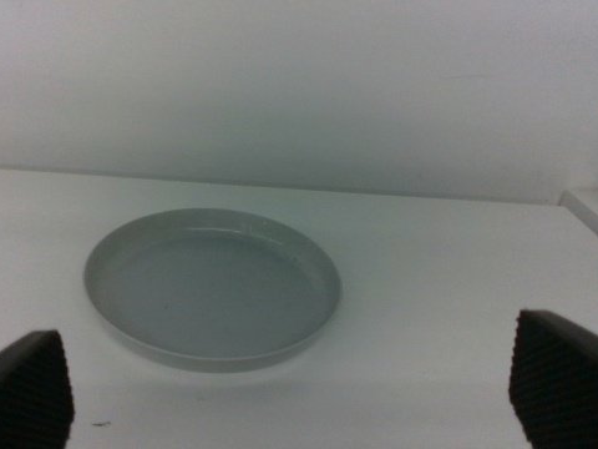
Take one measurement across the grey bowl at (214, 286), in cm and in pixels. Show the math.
Actual span ≈ 18.7 cm
Edges: (87, 289), (340, 289)
Apparent span = 340 - 87 = 253 px
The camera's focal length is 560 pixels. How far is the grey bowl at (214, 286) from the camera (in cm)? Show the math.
Distance = focal length * actual span / apparent span = 560 * 18.7 / 253 = 41.4 cm
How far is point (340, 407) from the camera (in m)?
0.345
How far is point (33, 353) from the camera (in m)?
0.103
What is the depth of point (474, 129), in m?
0.640
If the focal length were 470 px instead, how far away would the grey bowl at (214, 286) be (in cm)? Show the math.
Distance = focal length * actual span / apparent span = 470 * 18.7 / 253 = 34.7 cm
